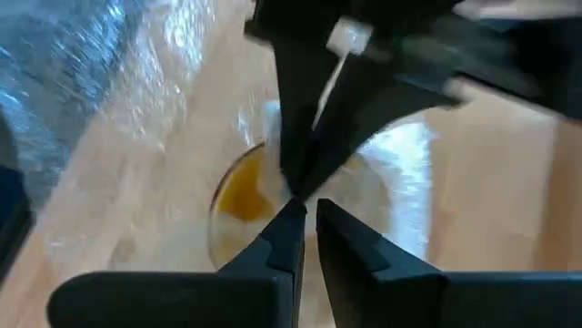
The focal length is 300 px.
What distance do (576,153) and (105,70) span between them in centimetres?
35.8

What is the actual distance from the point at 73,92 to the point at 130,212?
8.7cm

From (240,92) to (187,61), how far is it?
0.043m

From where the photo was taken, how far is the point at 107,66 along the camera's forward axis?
196mm

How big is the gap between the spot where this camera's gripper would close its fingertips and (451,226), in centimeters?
15.4

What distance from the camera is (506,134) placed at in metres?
0.227

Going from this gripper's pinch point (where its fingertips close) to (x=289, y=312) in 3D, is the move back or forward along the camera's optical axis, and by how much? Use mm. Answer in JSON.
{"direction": "back", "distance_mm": 61}

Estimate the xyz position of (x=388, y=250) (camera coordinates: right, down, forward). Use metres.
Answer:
(0.022, 0.019, 0.067)

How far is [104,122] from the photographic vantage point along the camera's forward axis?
0.627 feet

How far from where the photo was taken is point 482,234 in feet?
0.715

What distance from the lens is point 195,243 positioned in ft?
0.623

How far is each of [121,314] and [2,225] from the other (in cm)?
20.7

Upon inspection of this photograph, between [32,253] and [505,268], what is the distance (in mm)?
322

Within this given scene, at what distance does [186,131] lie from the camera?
0.199 meters

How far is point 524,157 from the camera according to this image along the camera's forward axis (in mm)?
227

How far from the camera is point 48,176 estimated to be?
7.18 inches

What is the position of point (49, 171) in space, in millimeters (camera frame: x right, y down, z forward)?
(-152, 4, 183)

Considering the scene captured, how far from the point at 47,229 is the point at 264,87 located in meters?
0.165

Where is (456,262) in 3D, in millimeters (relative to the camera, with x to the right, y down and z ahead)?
(121, 72, 214)

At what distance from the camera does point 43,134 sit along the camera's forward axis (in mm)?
184

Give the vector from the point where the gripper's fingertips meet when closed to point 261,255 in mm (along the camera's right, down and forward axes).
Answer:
(-17, 1, -45)

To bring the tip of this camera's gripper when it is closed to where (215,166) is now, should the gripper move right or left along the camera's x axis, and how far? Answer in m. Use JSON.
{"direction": "left", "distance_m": 0.062}
